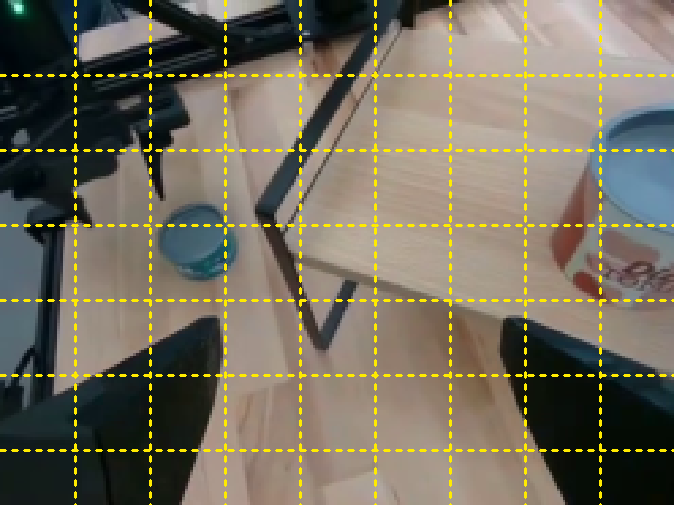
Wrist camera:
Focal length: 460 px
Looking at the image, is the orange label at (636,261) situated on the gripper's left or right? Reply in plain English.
Right.

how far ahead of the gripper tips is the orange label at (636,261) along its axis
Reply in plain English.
6.3 cm or so.

